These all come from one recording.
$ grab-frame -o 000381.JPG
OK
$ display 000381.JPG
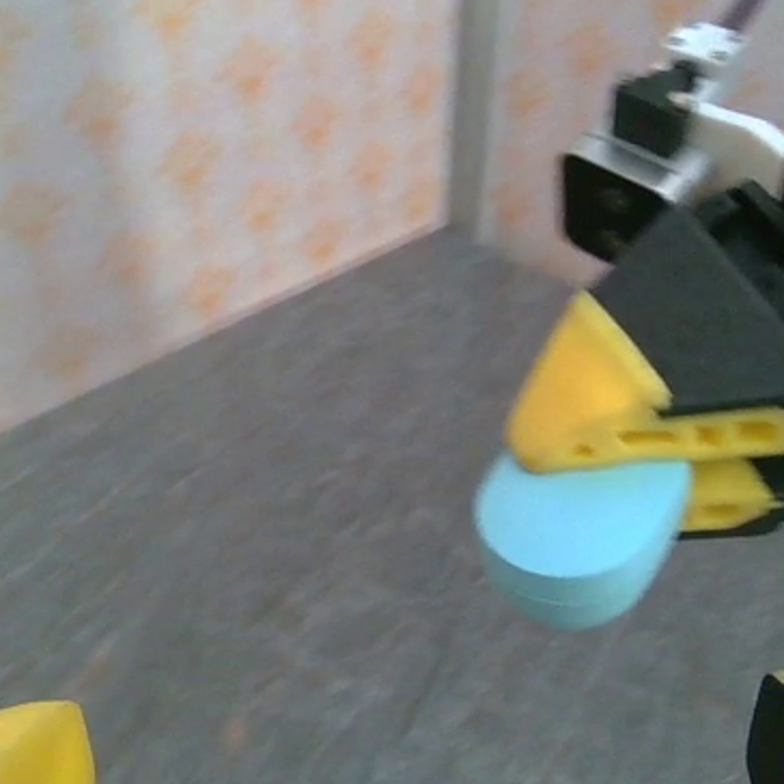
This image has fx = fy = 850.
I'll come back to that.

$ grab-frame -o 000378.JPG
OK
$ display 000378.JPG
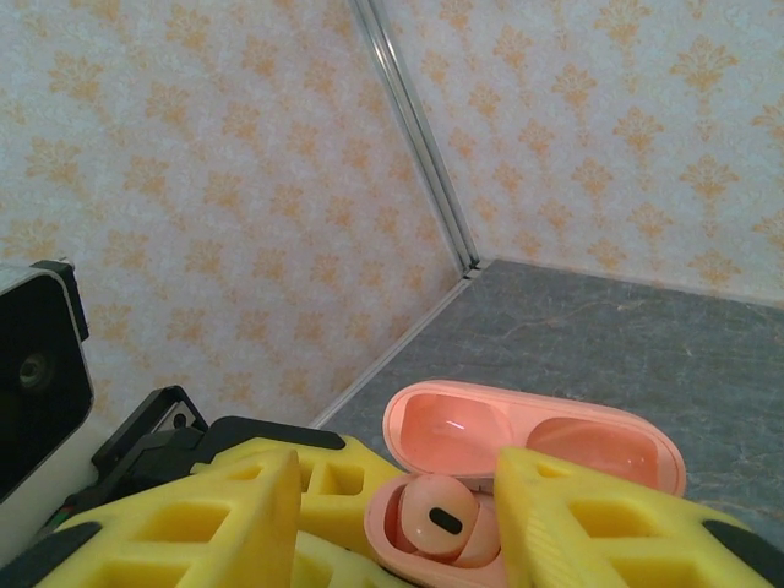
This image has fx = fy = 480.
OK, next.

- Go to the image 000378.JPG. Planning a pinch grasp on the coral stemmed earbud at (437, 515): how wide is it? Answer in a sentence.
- It measures about 1.6 cm.
